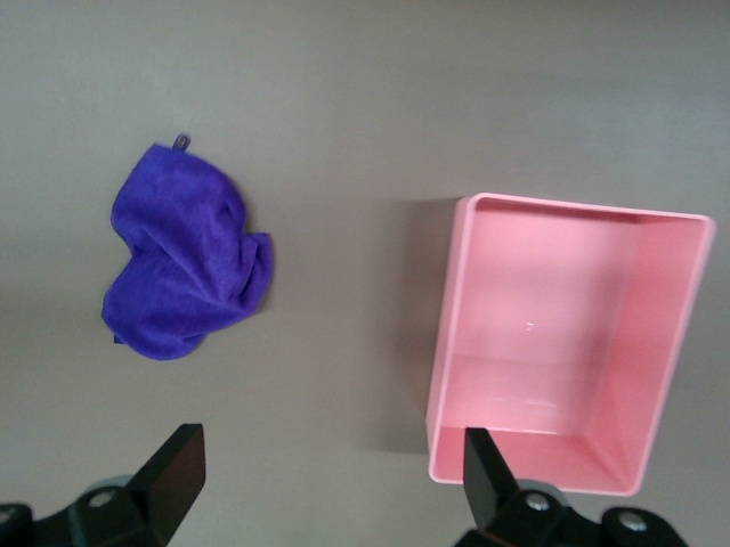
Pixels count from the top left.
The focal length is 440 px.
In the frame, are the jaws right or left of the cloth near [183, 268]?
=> Right
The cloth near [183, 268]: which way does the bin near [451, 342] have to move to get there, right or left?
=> Left
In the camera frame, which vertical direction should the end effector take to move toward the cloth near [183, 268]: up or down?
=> Up
